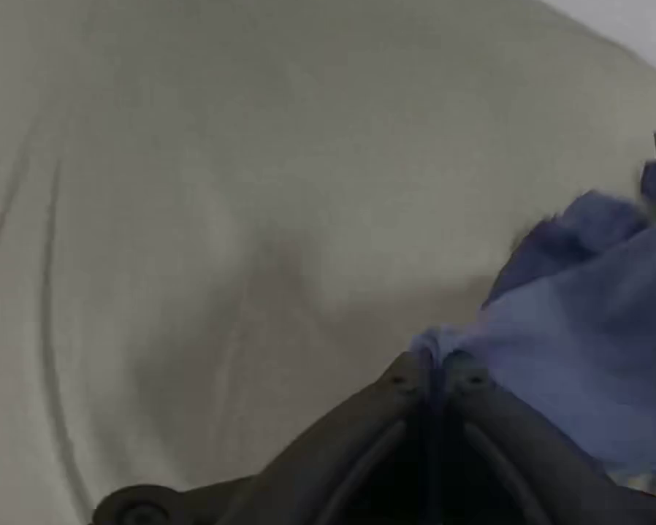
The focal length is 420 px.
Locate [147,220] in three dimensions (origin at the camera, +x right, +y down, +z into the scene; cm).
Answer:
(-11.1, -2.1, 24.3)

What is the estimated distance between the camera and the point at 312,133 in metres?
0.31

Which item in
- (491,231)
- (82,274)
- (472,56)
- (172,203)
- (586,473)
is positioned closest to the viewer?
(586,473)

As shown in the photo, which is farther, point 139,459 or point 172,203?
point 172,203

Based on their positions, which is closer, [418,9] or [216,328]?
[216,328]

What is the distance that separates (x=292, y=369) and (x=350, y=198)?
0.13 metres

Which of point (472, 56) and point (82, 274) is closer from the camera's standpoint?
point (82, 274)

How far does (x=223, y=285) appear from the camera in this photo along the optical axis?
0.23 metres

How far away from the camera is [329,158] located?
300 millimetres

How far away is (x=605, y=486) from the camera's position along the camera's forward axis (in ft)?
0.18

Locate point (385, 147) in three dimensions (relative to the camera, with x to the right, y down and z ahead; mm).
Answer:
(44, -91, 321)

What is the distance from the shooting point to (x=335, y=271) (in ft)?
0.83

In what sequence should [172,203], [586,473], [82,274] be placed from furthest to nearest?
[172,203], [82,274], [586,473]

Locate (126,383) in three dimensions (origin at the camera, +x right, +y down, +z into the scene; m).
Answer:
(-0.105, 0.064, 0.197)

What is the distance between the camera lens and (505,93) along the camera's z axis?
0.42m

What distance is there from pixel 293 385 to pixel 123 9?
0.39 meters

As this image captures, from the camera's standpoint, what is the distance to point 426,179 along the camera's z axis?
1.023 feet

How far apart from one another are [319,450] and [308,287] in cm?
16.9

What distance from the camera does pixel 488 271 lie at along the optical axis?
276mm

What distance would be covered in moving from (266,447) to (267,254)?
0.11 meters

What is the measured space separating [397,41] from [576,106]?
26.7cm

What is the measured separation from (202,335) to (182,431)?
0.169ft

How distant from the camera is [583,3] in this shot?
0.75 metres
